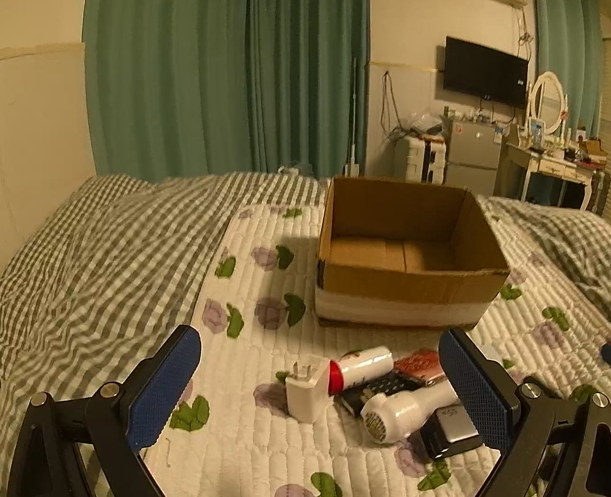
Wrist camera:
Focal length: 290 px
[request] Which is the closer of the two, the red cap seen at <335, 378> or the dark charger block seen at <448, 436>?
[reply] It looks like the dark charger block is nearer.
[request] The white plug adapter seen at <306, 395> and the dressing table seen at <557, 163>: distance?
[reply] approx 2280 millimeters
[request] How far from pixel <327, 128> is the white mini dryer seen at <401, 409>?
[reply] Estimated: 2249 millimeters.
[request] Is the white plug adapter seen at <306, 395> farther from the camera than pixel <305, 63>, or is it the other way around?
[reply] Pixel <305, 63> is farther.
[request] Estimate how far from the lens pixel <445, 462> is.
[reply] It's 196 millimeters away.
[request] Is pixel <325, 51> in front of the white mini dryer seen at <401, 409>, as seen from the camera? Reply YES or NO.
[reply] NO.
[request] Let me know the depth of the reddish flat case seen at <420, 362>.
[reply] That's 290 millimeters.
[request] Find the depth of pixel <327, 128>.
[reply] That's 2179 millimeters.
